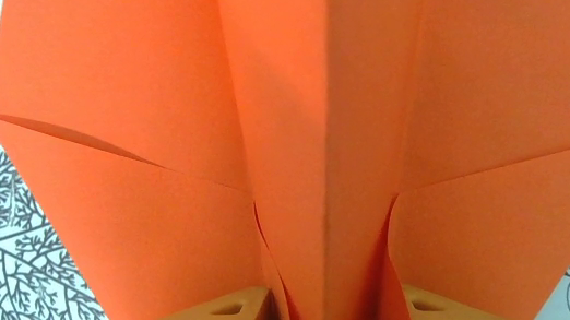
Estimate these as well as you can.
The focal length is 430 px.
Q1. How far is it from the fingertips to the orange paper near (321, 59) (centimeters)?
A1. 5.5 cm

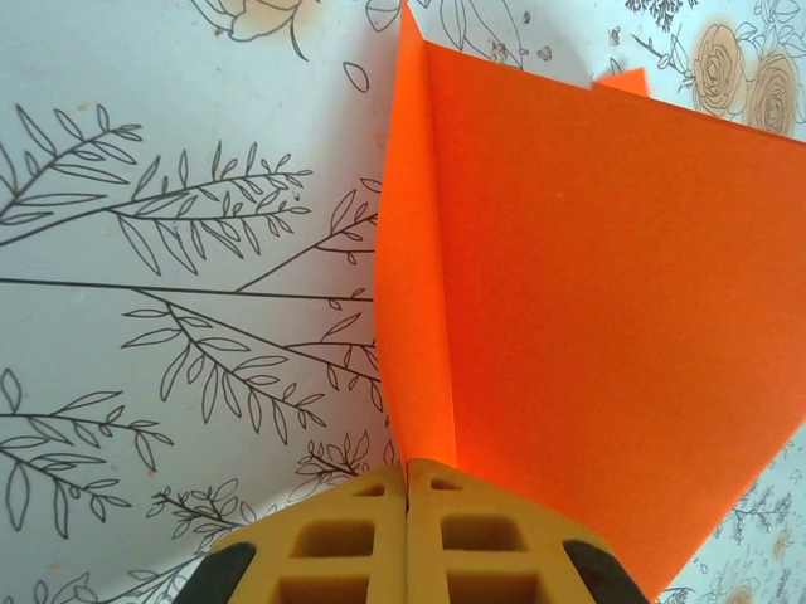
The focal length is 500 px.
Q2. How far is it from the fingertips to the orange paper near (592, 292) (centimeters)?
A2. 5.4 cm

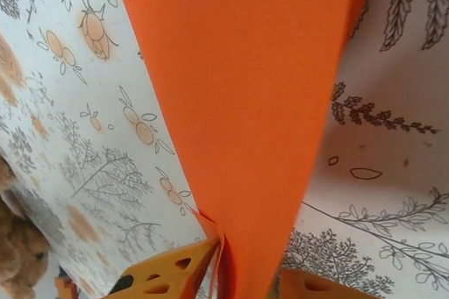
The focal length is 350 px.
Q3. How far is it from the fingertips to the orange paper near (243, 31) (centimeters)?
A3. 6.7 cm

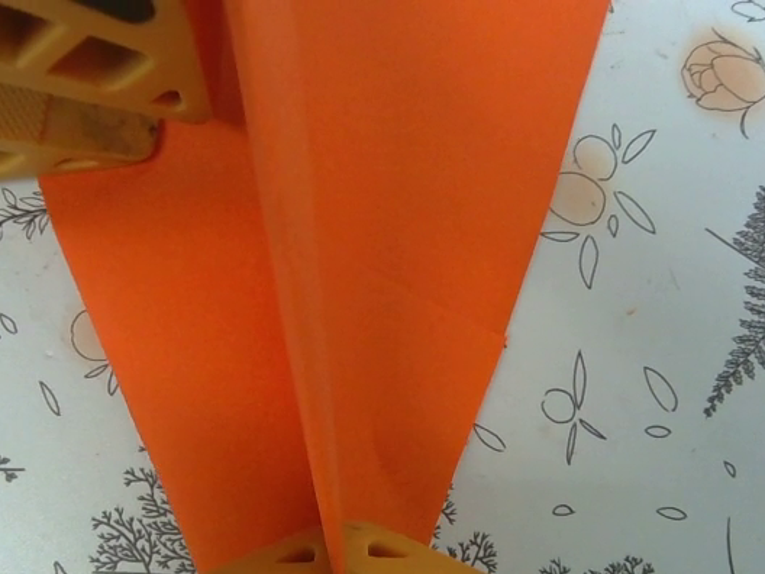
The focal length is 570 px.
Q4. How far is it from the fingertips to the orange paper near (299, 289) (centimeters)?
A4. 4.6 cm

